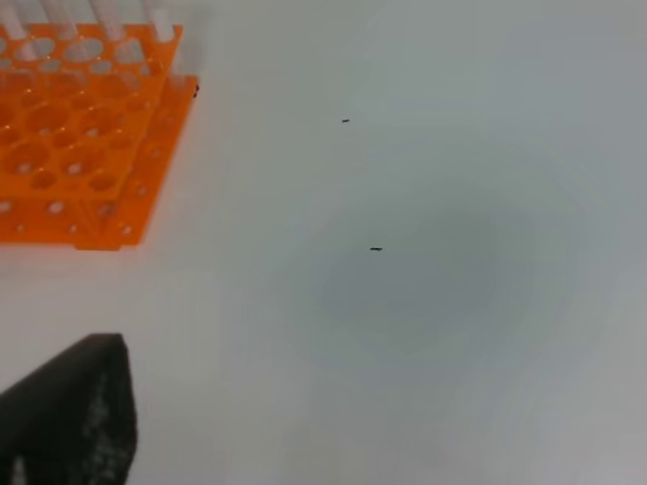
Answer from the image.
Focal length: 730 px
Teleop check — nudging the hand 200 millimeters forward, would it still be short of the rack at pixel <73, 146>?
Yes.

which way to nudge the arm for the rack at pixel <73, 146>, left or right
Left.

